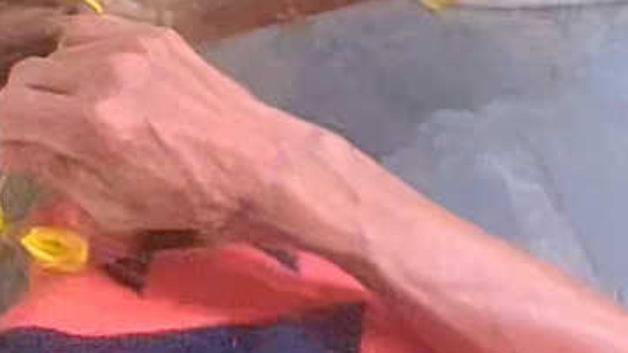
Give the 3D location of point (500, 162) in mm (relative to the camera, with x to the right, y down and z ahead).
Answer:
(241, -17, 1323)

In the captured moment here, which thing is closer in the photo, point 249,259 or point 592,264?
point 249,259

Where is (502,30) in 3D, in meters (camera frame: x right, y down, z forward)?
(0.235, -0.183, 1.288)

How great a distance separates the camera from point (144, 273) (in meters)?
0.414

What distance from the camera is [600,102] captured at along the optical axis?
4.454 ft

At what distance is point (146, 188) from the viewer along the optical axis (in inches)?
13.84

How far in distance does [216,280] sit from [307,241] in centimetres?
6.8

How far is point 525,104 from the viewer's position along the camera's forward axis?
1314 millimetres

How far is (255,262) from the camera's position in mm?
430

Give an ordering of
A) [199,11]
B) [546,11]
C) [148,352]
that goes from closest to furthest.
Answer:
[148,352], [199,11], [546,11]

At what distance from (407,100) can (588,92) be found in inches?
9.35

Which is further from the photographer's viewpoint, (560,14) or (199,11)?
(560,14)

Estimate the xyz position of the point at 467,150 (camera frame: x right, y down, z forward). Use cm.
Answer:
(19.8, -3.4, 132.1)

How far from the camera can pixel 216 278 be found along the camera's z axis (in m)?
0.419

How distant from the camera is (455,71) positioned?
1299 mm

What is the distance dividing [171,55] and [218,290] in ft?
0.344

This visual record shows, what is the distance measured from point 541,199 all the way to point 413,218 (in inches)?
38.95

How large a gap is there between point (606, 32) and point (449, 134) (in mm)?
232

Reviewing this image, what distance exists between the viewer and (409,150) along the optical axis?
1.320 metres

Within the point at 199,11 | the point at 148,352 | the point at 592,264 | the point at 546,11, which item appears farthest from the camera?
the point at 592,264

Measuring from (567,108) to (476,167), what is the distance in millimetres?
140

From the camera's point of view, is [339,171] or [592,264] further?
[592,264]

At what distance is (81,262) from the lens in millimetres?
403
